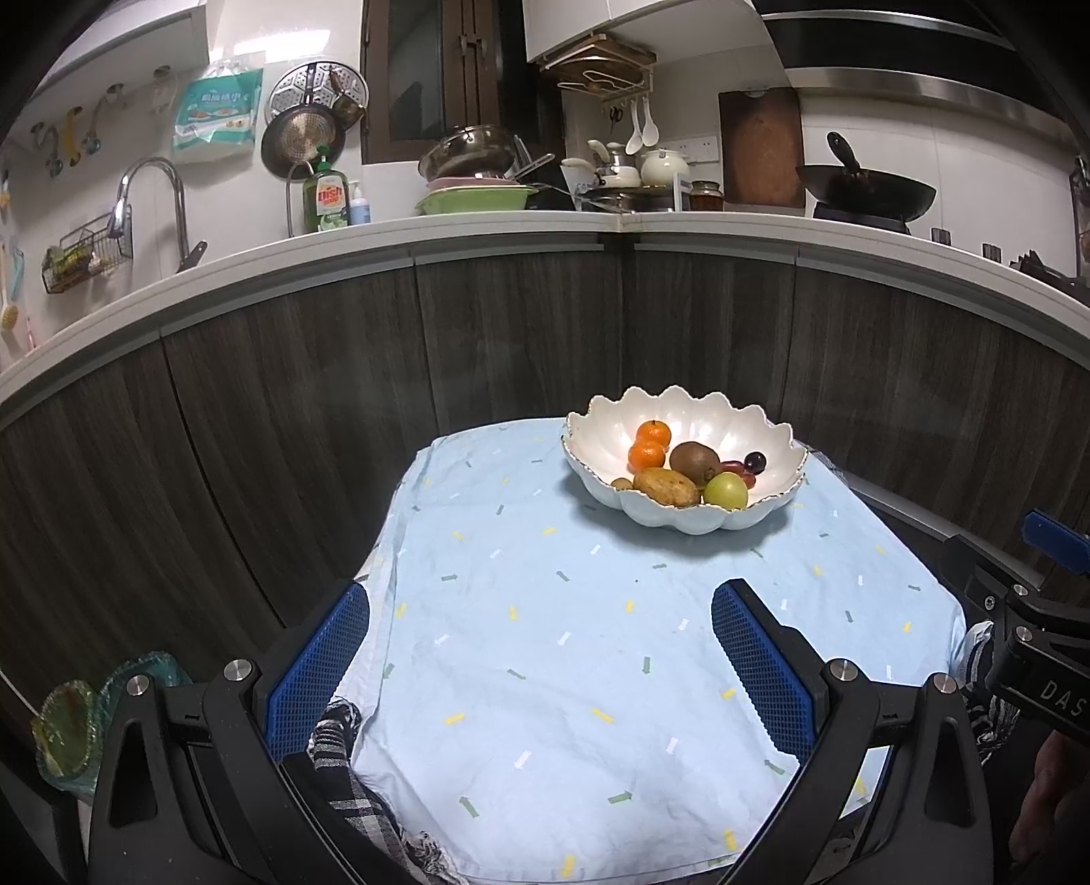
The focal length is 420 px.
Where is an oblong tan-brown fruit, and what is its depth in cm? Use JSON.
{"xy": [667, 487], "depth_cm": 40.9}
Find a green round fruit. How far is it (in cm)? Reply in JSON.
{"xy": [724, 489], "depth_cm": 38.4}
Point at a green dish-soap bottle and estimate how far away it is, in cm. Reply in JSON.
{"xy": [327, 188], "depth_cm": 74.0}
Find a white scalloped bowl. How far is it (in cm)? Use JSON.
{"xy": [596, 440], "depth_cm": 52.1}
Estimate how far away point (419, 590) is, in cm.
34.7
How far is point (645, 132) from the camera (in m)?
1.000
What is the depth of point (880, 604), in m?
0.269
